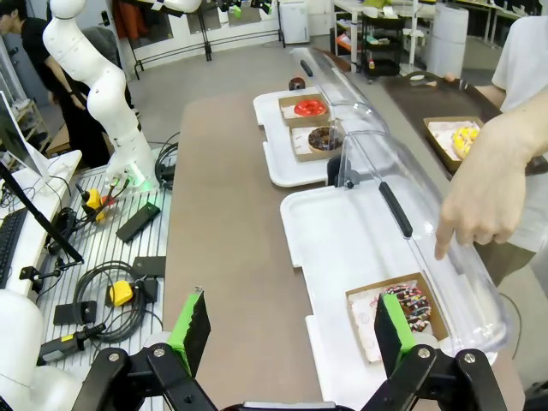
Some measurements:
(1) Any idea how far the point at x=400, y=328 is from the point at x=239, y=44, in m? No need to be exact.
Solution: ~4.63 meters
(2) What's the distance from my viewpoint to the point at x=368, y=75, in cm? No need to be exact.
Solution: ~291 centimeters
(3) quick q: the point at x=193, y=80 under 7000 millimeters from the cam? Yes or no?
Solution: yes
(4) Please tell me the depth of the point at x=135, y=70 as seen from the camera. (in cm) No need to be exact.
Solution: ~379 centimeters
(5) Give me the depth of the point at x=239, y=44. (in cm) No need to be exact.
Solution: ~398 centimeters
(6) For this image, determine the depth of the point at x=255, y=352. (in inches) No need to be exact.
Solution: ~19 inches
